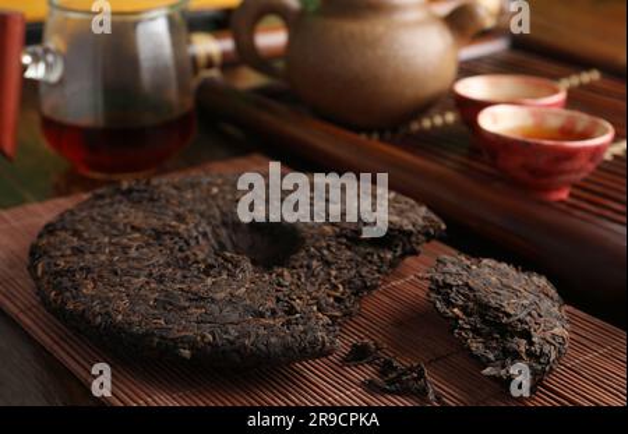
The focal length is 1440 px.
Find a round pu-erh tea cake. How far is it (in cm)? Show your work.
Location: (211, 271)
Endpoints: (30, 268), (443, 229)
Apparent size = sqrt((443 - 30)^2 + (268 - 229)^2) = 415 px
Actual size: about 19.3 cm
Distance = focal length * actual size / apparent size = 1440 * 19.3 / 415 = 67.0 cm
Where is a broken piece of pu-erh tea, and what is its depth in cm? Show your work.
Location: (501, 316)
Endpoints: (436, 265), (558, 360)
Apparent size = sqrt((558 - 436)^2 + (360 - 265)^2) = 155 px
Actual size: about 7.0 cm
Distance = focal length * actual size / apparent size = 1440 * 7.0 / 155 = 65.0 cm
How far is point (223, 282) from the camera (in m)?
0.66
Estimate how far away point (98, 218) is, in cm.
71.6
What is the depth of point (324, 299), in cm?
66.0
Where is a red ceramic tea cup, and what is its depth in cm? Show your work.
Location: (543, 145)
Endpoints: (479, 136), (603, 155)
Apparent size = sqrt((603 - 479)^2 + (155 - 136)^2) = 125 px
Actual size: about 6.9 cm
Distance = focal length * actual size / apparent size = 1440 * 6.9 / 125 = 79.5 cm
